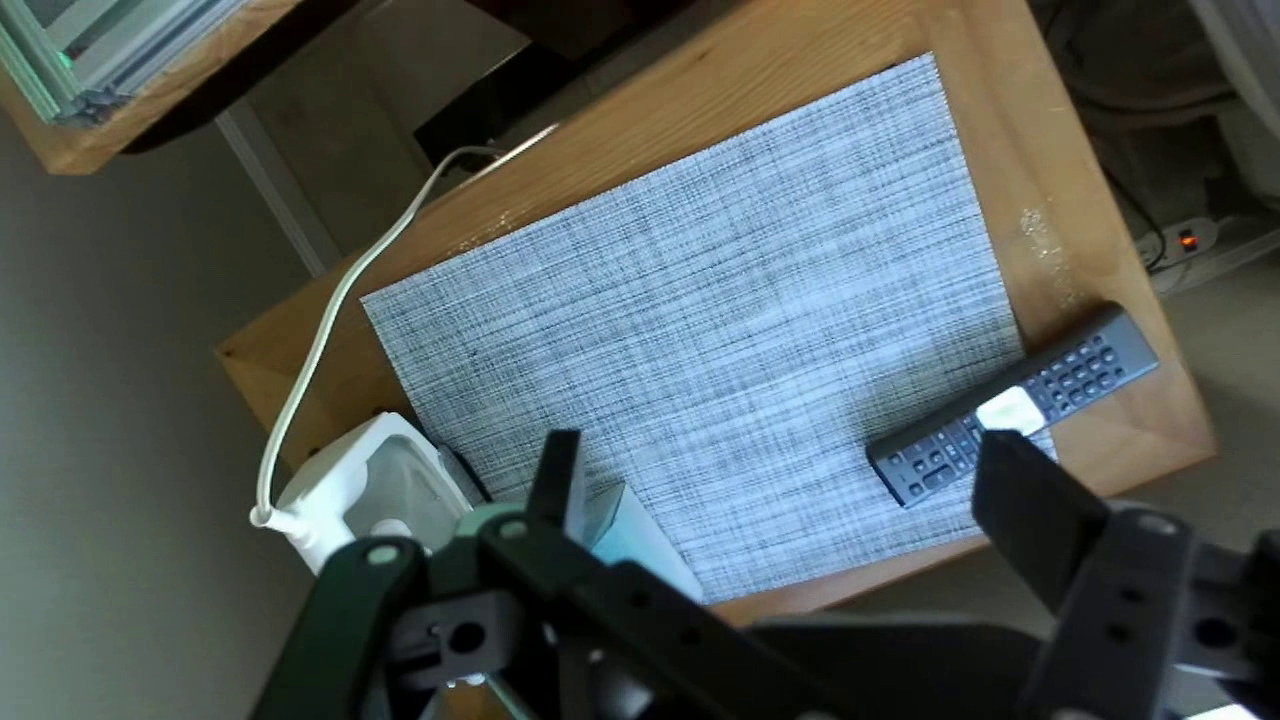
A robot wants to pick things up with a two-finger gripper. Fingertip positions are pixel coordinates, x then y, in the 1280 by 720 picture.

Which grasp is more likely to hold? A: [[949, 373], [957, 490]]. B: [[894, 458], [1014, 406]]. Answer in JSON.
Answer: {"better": "A", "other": "too_narrow"}

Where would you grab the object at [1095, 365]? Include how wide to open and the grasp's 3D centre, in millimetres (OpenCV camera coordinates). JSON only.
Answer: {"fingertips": [[995, 349], [1050, 432]], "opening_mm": 71, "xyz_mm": [260, 18, 505]}

